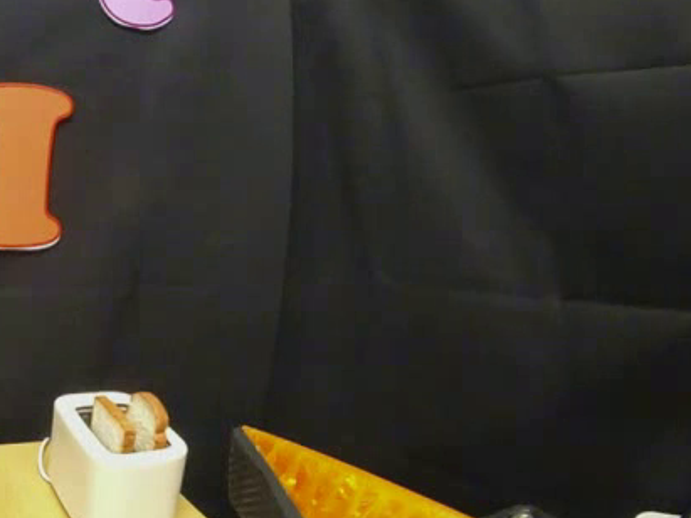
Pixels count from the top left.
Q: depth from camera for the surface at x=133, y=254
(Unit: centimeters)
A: 87.8
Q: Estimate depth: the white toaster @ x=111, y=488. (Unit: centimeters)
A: 50.4
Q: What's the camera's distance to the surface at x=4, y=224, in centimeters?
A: 70.6
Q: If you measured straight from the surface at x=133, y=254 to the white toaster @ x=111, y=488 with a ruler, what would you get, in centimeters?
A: 49.9
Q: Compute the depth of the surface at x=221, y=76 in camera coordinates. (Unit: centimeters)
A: 94.0
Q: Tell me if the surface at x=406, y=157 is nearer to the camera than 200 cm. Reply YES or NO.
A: YES
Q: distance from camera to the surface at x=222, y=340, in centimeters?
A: 103.5
